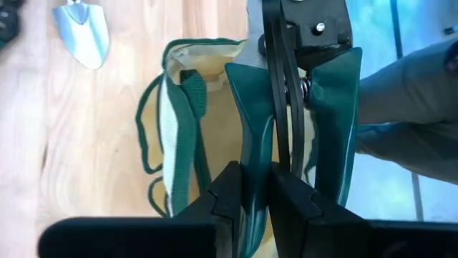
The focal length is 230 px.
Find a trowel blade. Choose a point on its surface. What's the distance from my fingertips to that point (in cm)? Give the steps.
Where the fingertips would meet: at (252, 171), depth ≈ 11.0 cm
Trowel blade: at (79, 16), depth ≈ 24.4 cm
Forward = object depth - fingertip depth = 24.4 - 11.0 = 13.4 cm
Right of the fingertips ≈ -17.2 cm
Down from the fingertips ≈ -14.1 cm
Straight-line distance = √(forward² + right² + down²) = √(13.4² + (-17.2)² + (-14.1)²) = 26.0 cm
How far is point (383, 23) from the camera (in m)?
1.594
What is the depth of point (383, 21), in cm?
159.5
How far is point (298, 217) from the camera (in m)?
0.064
